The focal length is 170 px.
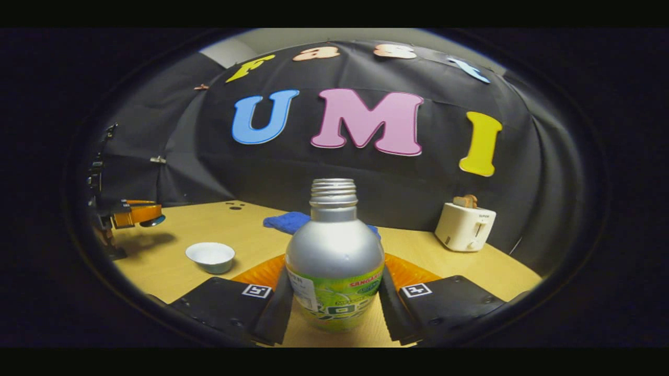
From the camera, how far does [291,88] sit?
51.6 cm

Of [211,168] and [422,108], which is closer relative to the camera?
[422,108]

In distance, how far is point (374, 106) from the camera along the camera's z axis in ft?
1.59

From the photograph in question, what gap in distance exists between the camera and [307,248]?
3.65 inches

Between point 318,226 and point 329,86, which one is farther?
point 329,86

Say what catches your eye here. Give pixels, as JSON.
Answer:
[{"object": "silver water bottle", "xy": [335, 256]}]

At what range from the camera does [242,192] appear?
2.153 ft

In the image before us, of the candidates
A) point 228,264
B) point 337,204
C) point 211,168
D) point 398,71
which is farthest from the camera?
point 211,168

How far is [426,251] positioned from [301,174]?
1.674 feet

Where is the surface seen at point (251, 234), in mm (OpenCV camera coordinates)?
(-232, 130, 402)

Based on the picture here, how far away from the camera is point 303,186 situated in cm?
61.3

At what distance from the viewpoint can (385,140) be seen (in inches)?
19.89

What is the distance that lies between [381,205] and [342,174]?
188mm

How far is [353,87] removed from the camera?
18.97 inches

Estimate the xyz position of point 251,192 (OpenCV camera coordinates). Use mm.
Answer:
(-364, -1, 656)

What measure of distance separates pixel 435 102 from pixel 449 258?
578 mm

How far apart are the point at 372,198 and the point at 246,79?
0.81 meters

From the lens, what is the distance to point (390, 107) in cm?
47.2
